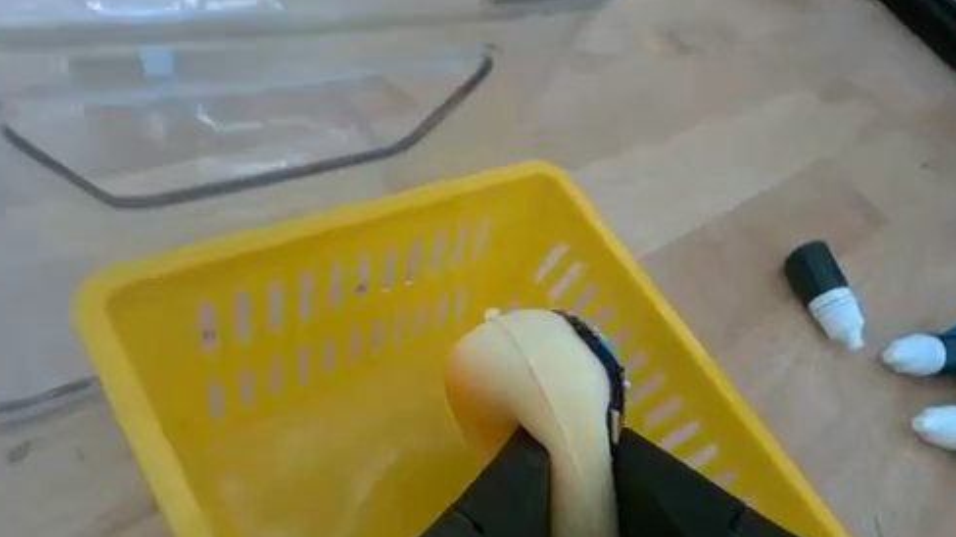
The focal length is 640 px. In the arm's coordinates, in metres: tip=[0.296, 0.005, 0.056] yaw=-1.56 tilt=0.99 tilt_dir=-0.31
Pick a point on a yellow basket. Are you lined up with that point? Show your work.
Yellow basket: at (269, 334)
Where the gripper would land, going straight down: (571, 448)
Gap right in the image ≈ -0.051 m
Gap up in the image ≈ 0.032 m
Image right, in the arm's axes = (cos(yaw), sin(yaw)) = (cos(-1.56), sin(-1.56)) = (0.011, -1.000)
Image up, in the arm's axes = (-sin(yaw), cos(yaw)) = (1.000, 0.011)
Move = gap right × image right + gap up × image up = -0.051 × (0.011, -1.000) + 0.032 × (1.000, 0.011) = (0.031, 0.051) m
New position = tip + move = (0.296, 0.005) + (0.031, 0.051) = (0.327, 0.056) m
Distance to move = √(0.031² + 0.051²) = 0.060 m
Lined up (within 0.02 m)? 0.060 ≥ 0.02, so no
